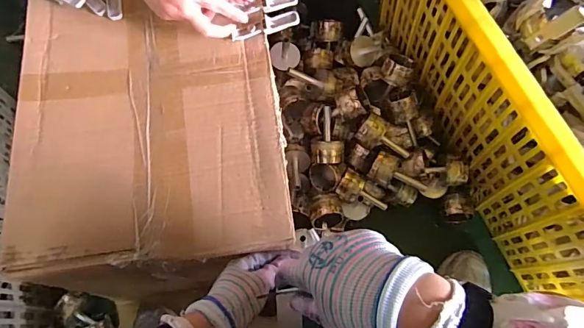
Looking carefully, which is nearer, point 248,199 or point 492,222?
point 248,199

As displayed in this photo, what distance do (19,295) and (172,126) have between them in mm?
445

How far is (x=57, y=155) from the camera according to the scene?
1.852 feet

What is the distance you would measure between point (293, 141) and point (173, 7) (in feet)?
1.136

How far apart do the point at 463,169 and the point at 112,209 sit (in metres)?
0.622

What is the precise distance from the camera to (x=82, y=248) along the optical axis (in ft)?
1.688

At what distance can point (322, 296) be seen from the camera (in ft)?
1.119

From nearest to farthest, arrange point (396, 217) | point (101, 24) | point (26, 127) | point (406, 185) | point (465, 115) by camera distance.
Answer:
1. point (26, 127)
2. point (101, 24)
3. point (465, 115)
4. point (406, 185)
5. point (396, 217)

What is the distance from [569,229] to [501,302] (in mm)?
342

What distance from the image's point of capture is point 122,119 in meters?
0.587

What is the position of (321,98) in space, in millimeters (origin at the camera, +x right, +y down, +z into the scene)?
(57, -127, 804)

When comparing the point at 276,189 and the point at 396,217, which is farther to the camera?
the point at 396,217

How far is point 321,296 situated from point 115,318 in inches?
24.68

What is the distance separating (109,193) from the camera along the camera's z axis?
54.2 cm

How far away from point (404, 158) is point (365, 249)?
48.6cm

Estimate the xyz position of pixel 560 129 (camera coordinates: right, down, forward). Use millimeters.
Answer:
(307, -40, 470)

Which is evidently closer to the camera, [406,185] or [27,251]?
[27,251]

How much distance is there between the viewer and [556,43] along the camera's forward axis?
1.814ft

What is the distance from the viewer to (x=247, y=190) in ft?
1.764

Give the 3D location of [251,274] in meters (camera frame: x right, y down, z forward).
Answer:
(-0.047, 0.130, 0.482)

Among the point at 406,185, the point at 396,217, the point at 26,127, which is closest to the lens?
the point at 26,127

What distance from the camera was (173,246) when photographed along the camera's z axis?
1.683 feet

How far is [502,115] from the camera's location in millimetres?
616
